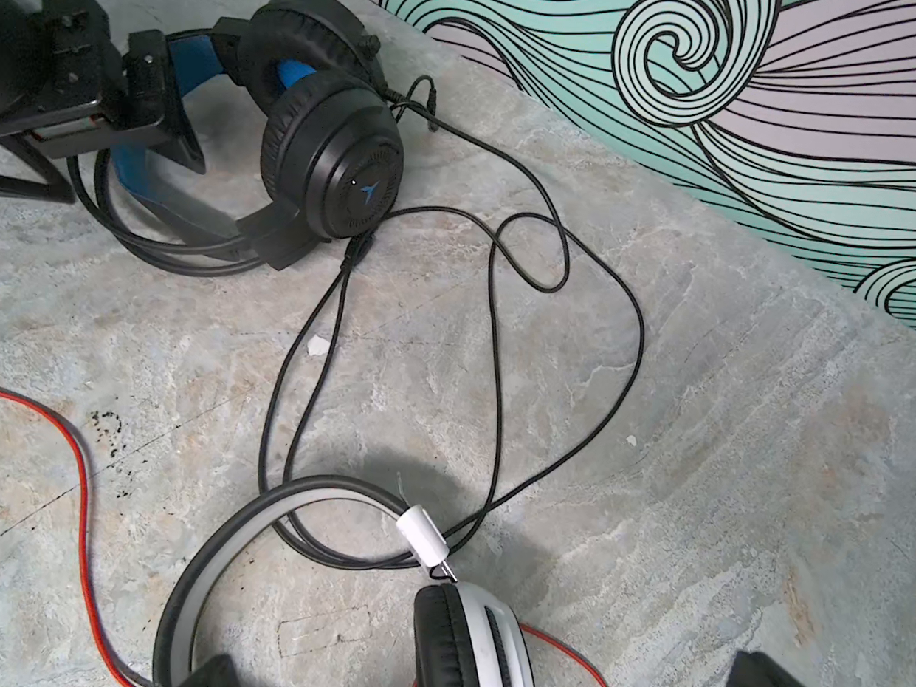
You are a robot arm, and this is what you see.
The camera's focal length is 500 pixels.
**Question:** The black headset at pixel (299, 54): still ahead of the fingertips after they advance 740 millimeters in the direction they face?
A) Yes
B) No
**Answer:** B

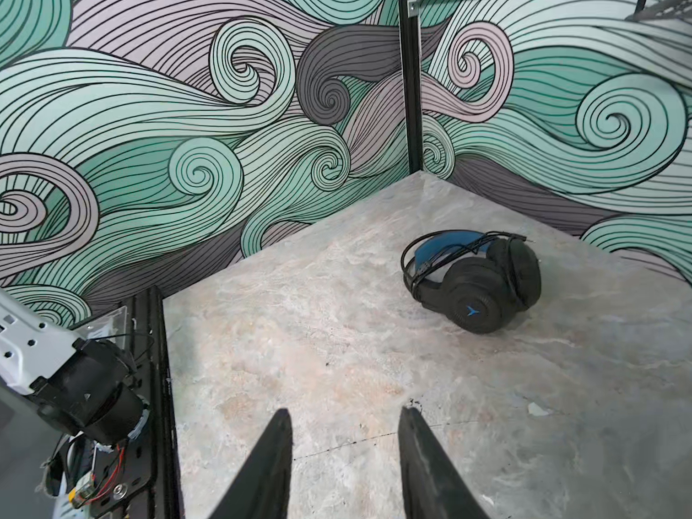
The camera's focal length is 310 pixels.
**Question:** The black headphones: still ahead of the fingertips after they advance 200 millimeters in the direction they face?
A) No
B) Yes
**Answer:** B

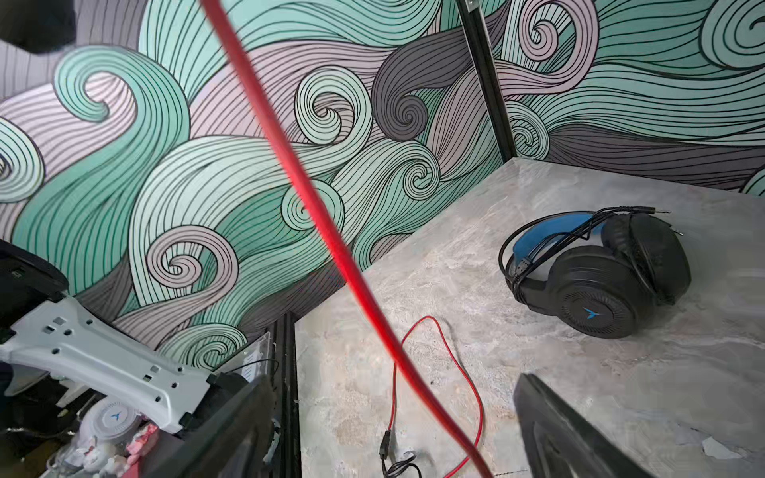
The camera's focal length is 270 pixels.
**Question:** The black headphones: still ahead of the fingertips after they advance 100 millimeters in the direction they face?
A) Yes
B) No
**Answer:** A

